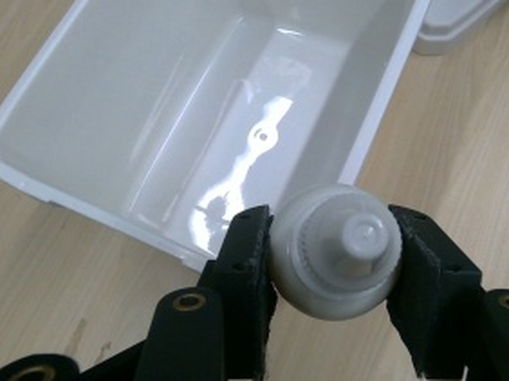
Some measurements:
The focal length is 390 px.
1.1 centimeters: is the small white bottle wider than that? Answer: yes
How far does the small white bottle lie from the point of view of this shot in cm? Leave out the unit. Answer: 7.7
